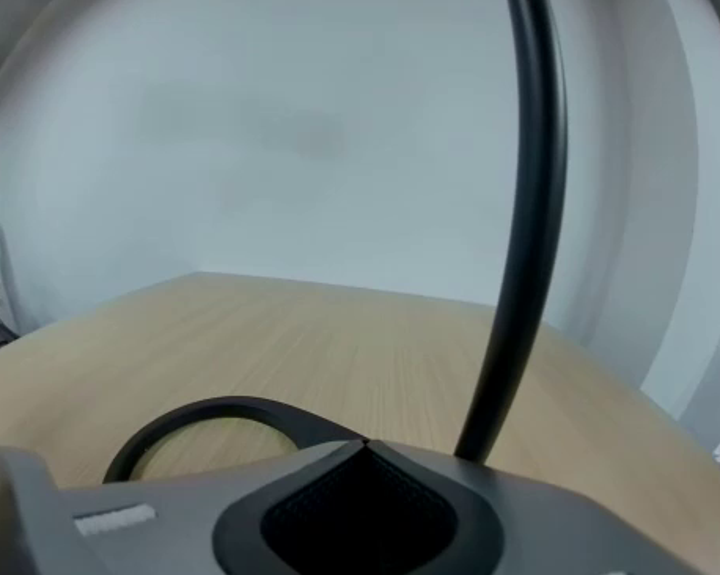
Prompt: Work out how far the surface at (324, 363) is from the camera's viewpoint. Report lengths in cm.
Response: 19.8cm

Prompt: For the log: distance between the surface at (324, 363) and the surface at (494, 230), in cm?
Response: 48.4cm

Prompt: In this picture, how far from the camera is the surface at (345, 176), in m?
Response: 0.500m

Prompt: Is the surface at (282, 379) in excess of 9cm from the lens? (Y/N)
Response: Y

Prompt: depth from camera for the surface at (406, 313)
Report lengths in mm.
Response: 376mm

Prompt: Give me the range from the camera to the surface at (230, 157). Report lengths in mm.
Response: 509mm

